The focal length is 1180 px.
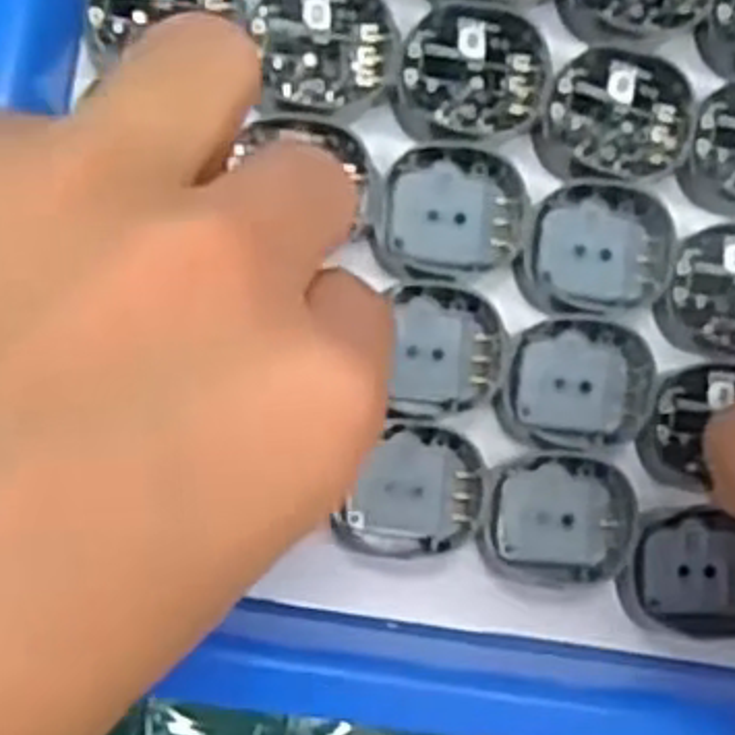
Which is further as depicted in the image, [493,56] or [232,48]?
[493,56]

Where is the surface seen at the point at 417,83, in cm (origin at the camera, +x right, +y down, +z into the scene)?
(0.9, -5.3, 22.6)

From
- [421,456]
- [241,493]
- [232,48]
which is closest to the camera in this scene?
[241,493]

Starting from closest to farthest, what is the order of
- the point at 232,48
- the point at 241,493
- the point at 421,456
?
1. the point at 241,493
2. the point at 232,48
3. the point at 421,456

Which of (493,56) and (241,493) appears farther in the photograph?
(493,56)

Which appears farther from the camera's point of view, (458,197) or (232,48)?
(458,197)

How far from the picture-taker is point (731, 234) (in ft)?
0.774

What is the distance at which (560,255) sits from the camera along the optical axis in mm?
230

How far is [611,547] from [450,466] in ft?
0.114

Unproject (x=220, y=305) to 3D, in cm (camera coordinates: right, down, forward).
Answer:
(-1.6, -0.7, 12.9)

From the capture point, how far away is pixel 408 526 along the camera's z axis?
21.8 cm

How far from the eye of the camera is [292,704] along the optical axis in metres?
0.212

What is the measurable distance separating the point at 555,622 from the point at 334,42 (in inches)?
4.57

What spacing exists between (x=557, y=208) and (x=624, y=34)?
36 millimetres

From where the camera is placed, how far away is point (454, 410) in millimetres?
224

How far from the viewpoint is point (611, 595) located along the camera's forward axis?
228mm

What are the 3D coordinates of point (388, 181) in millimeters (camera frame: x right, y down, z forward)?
(4, -34, 223)

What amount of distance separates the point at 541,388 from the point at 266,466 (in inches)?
4.18

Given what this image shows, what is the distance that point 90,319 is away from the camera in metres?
0.126

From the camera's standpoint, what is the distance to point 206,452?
0.423 ft

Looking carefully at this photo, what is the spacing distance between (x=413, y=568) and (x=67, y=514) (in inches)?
4.44

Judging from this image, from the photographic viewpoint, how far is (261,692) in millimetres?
210
